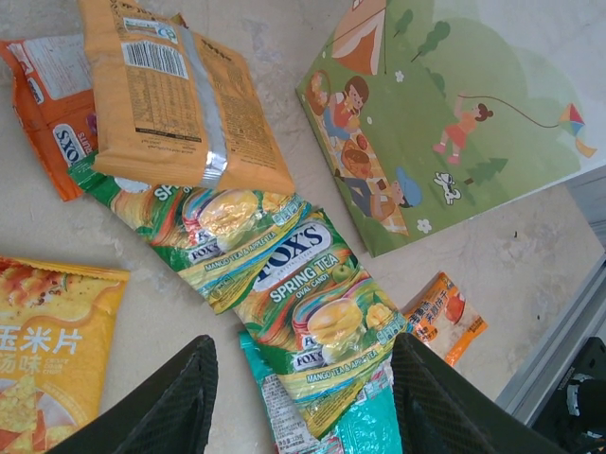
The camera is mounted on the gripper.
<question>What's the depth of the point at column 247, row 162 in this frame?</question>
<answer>Approximately 11 in.</answer>
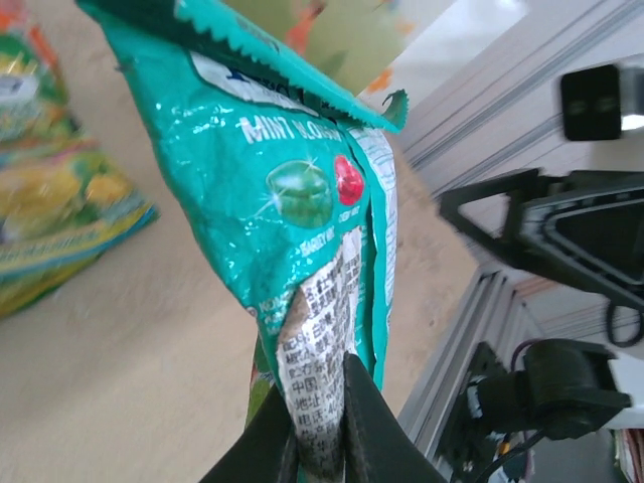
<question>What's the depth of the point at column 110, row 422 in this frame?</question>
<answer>Approximately 9 in.</answer>
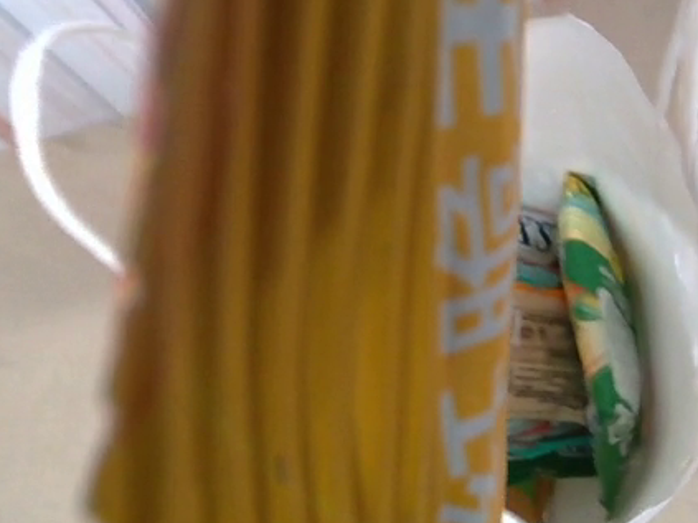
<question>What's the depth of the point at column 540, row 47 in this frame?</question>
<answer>Approximately 10 in.</answer>
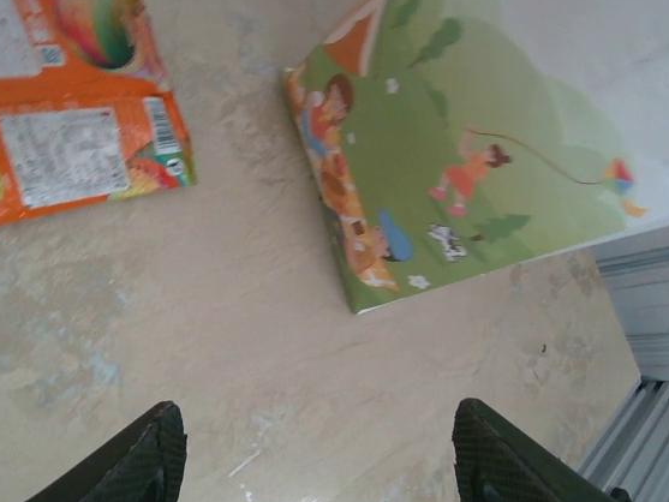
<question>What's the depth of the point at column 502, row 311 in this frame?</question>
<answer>Approximately 19 in.</answer>
